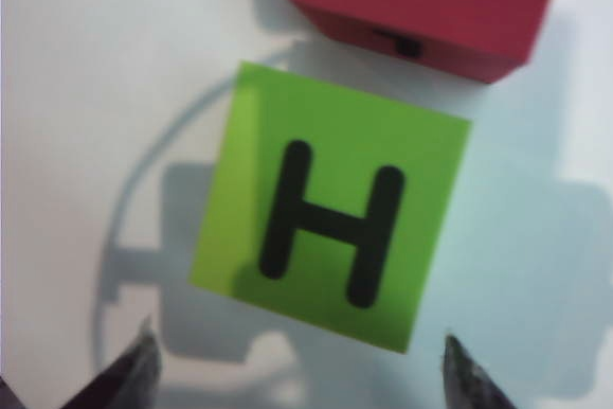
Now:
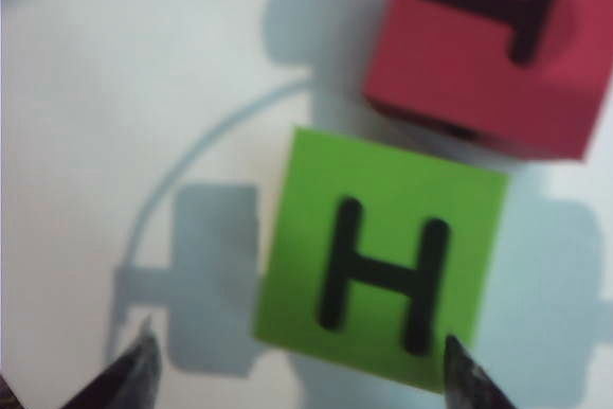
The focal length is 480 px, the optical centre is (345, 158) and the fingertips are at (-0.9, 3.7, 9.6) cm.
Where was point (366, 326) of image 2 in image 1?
[316, 278]
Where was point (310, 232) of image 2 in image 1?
[256, 178]
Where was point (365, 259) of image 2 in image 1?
[313, 206]
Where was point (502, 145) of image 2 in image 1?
[452, 62]
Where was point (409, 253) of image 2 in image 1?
[359, 202]
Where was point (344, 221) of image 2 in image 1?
[291, 167]
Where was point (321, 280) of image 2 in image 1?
[266, 228]
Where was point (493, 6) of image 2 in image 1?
out of view
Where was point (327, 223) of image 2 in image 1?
[274, 168]
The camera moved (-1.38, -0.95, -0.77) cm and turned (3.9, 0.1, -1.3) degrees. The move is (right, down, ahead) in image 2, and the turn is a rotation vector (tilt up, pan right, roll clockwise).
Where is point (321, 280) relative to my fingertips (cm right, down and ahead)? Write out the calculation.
In image 1: (266, 228)
Lens distortion: small
Corrected for the turn = (266, 228) rotated by (-3.9, -0.1, 1.3) degrees = (262, 260)
Parallax in x = 262 - 321 = -59 px
Pixels from centre = 262 - 345 = -83 px
Depth = (focal length * move right - pixels from centre * move ahead) / parallax = (480 * (-1.38) - (-83) * (-0.77)) / (-59) = (-662.4 - 63.91) / (-59) = -726.31 / (-59) = 12.3 cm
Right of the camera = (x - centre x) * depth / focal length = (321 - 345) * 12.3 / 480 = -0.6 cm
Down from the camera = (y - centre y) * depth / focal length = (280 - 158) * 12.3 / 480 = 3.1 cm
From the fingertips = (right, down, depth) - fingertips = (-0.6, 3.1, 12.3) - (-0.9, 3.7, 9.6) = (0.3, -0.6, 2.7) cm
Between the fingers? no
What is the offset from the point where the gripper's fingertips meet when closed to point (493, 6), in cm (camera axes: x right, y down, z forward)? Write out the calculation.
In image 1: out of view, so can't triangulate
Depth by eye: about 10.7 cm
Right of the camera = (x - centre x) * depth / focal length = (493 - 345) * 10.7 / 480 = 3.3 cm
Down from the camera = (y - centre y) * depth / focal length = (6 - 158) * 10.7 / 480 = -3.4 cm
From the fingertips = (right, down, depth) - fingertips = (3.3, -3.4, 10.7) - (-0.9, 3.7, 9.6) = (4.2, -7.1, 1.1) cm
Between the fingers? no
